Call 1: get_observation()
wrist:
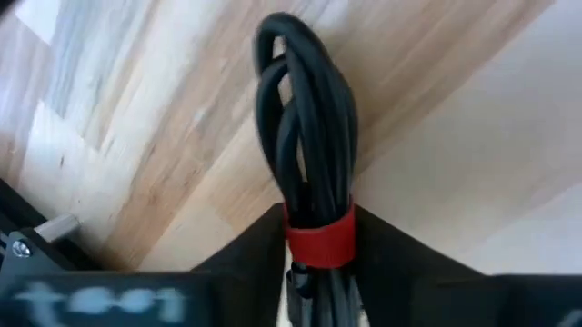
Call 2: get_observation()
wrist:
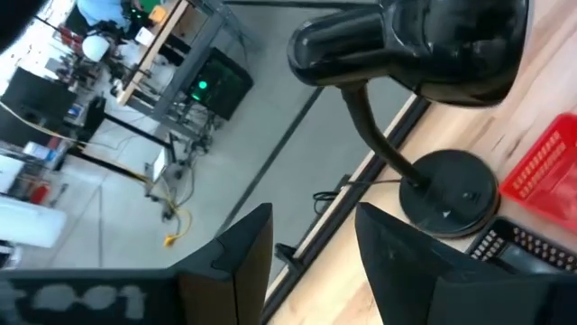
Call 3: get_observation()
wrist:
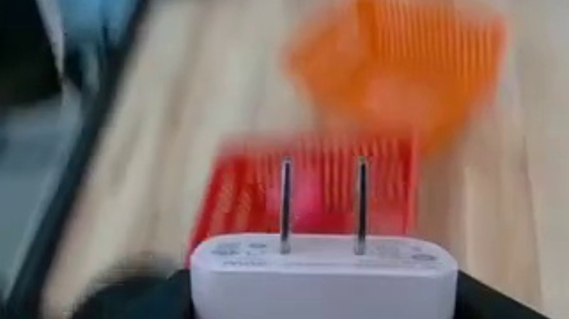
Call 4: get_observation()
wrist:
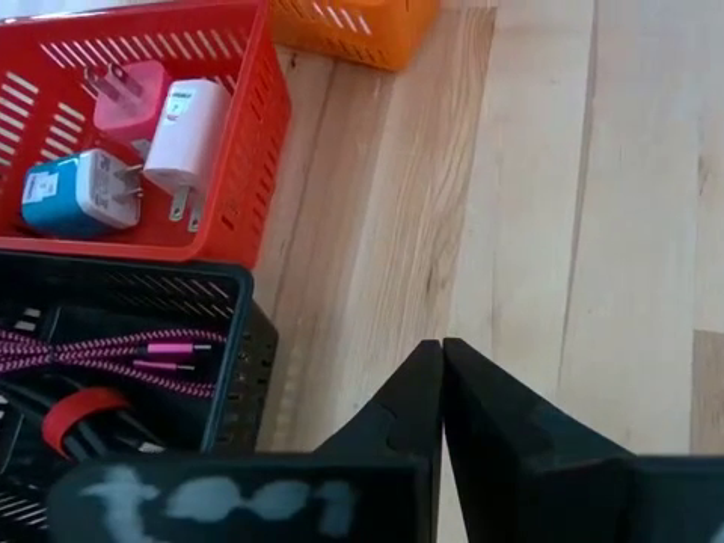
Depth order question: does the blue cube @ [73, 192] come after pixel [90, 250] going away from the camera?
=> Yep.
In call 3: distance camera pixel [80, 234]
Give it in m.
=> 0.525 metres.
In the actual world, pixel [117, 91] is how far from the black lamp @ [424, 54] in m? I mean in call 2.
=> 2.995 metres.
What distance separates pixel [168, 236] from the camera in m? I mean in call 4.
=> 0.244 metres.
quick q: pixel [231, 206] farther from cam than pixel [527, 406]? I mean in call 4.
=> Yep.
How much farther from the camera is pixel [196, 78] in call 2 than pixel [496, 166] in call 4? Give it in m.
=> 2.524 metres.
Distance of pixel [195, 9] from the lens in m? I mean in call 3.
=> 0.693 metres.
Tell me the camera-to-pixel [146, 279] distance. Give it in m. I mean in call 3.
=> 0.429 metres.
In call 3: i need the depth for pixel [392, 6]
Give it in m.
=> 0.505 metres.
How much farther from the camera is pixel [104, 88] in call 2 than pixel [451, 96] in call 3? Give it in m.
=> 2.385 metres.
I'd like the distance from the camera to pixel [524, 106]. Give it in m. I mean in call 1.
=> 0.081 metres.
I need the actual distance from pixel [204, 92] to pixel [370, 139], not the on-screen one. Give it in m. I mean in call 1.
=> 0.062 metres.
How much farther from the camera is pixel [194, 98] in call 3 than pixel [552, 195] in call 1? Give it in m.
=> 0.504 metres.
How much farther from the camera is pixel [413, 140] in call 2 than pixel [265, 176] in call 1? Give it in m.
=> 0.381 metres.
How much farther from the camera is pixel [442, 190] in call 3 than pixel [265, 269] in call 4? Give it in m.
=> 0.199 metres.
